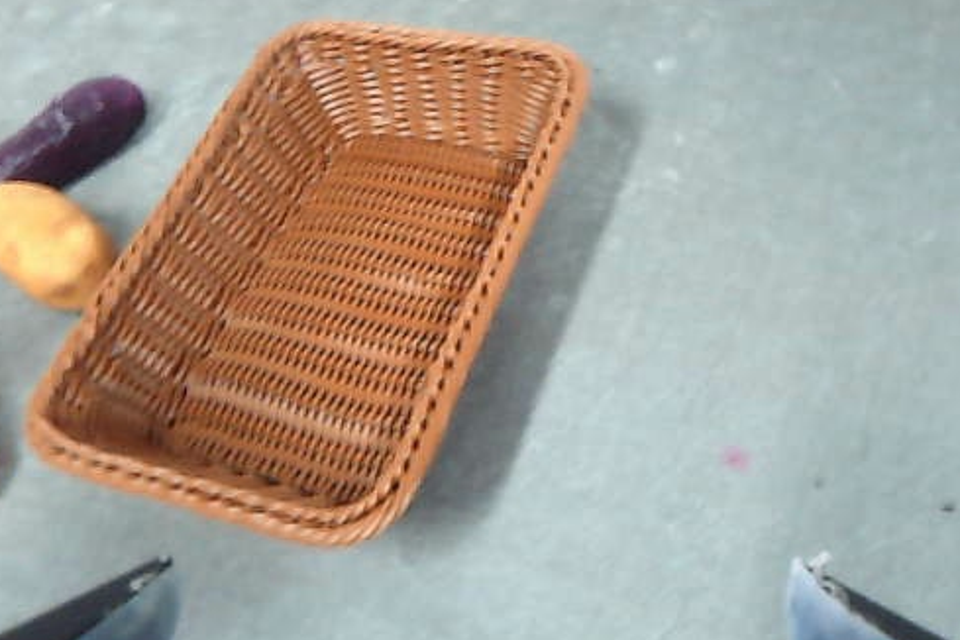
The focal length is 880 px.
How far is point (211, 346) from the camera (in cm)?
47.3
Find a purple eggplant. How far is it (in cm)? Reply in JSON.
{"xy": [93, 118], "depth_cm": 54.6}
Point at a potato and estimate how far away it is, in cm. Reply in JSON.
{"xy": [24, 226], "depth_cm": 47.3}
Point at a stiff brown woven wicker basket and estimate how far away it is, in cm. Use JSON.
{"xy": [264, 366], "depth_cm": 45.8}
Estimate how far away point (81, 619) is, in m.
0.10
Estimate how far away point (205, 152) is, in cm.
46.7
